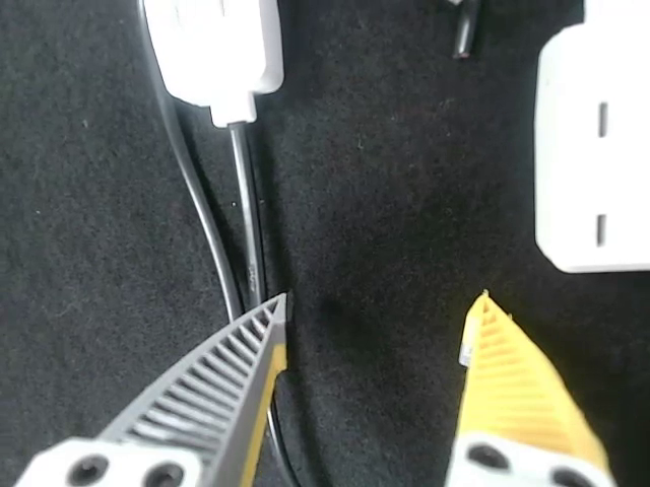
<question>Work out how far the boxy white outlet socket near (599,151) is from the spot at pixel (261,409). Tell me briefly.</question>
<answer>Around 8.9 centimeters, point to point.</answer>
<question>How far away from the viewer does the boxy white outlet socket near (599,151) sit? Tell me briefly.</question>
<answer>9.5 centimeters from the camera.</answer>
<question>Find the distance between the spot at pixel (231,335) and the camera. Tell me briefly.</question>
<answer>Approximately 10.8 centimeters.</answer>
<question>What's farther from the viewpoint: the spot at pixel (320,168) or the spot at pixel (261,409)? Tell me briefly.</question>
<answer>The more distant is the spot at pixel (320,168).</answer>
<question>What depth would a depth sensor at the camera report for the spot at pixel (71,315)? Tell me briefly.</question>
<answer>The camera is 15.1 centimeters from the spot at pixel (71,315).</answer>
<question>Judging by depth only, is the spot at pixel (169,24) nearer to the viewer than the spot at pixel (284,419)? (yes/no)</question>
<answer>yes</answer>
